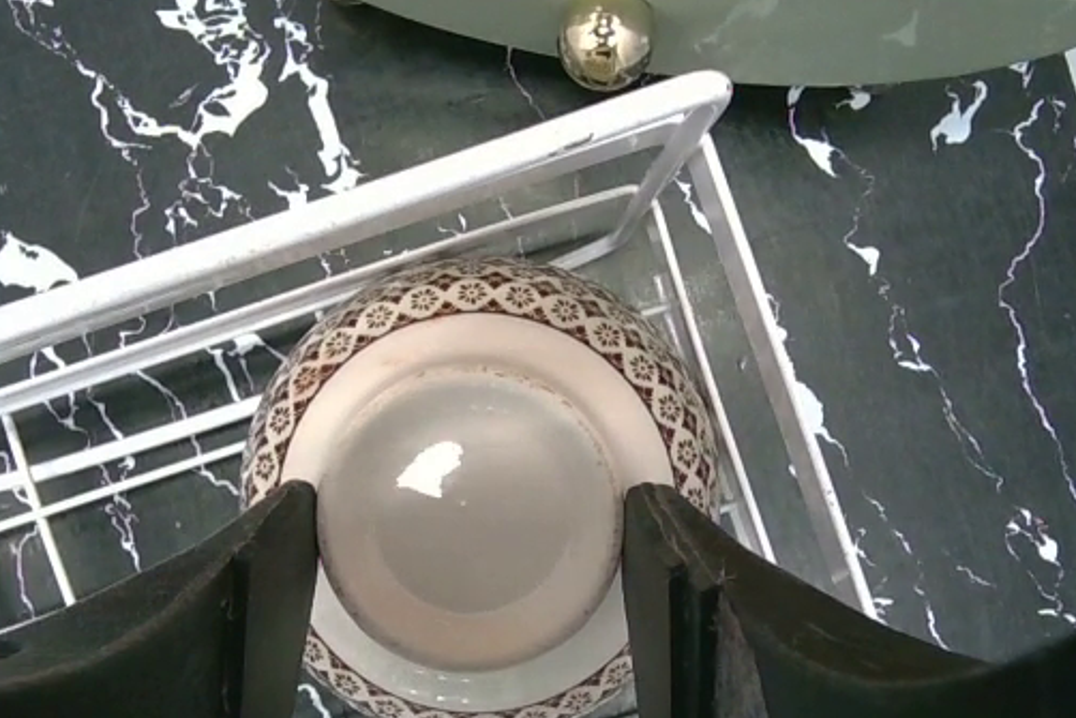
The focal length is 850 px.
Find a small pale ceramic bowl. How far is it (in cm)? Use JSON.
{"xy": [470, 416], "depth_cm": 14.6}
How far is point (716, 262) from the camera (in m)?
0.25
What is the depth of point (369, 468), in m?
0.14
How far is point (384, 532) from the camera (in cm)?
14.5
